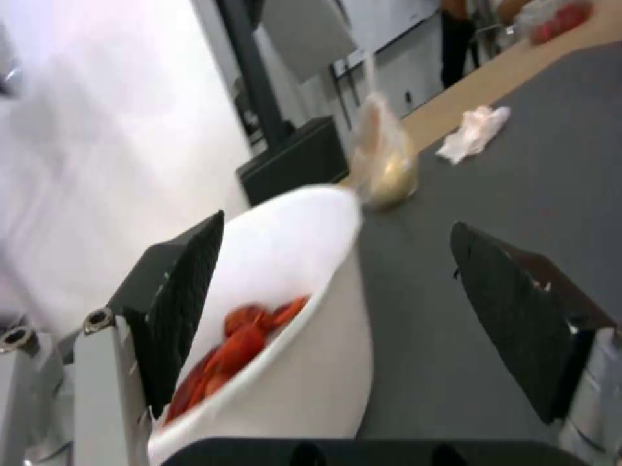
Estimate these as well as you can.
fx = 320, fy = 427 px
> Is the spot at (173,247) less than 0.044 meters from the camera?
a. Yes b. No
b
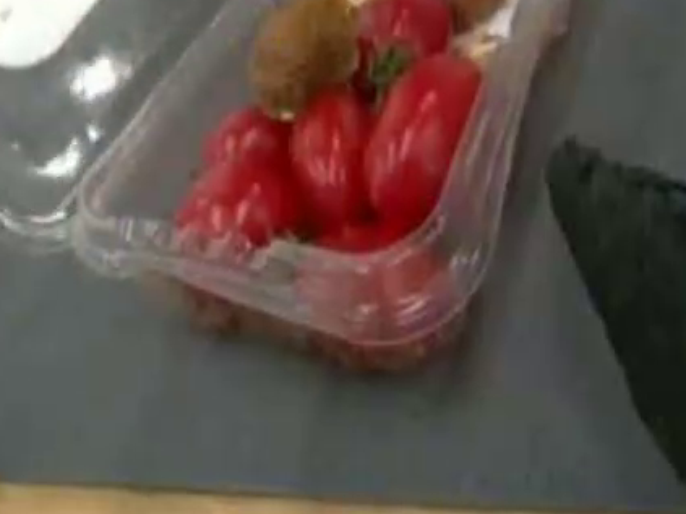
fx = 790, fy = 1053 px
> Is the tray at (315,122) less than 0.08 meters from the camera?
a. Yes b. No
b
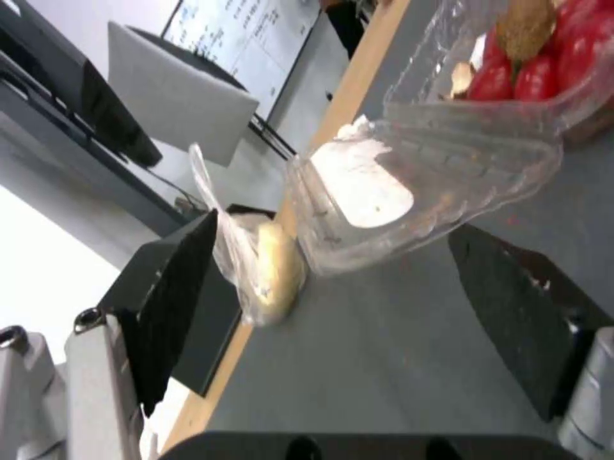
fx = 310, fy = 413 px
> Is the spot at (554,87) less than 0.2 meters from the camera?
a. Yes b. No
a
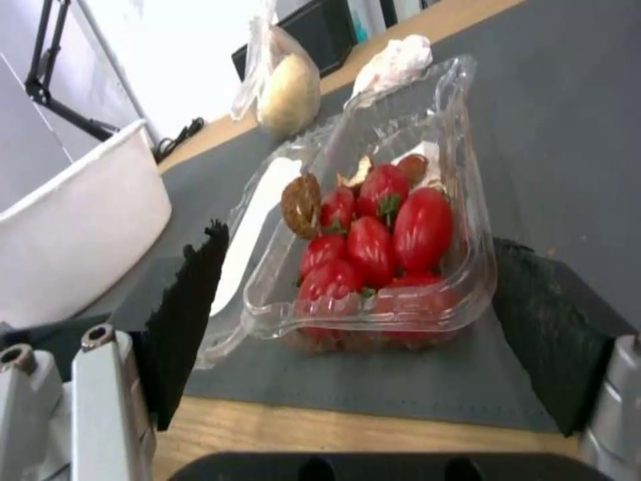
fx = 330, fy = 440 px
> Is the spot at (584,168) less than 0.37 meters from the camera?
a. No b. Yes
b
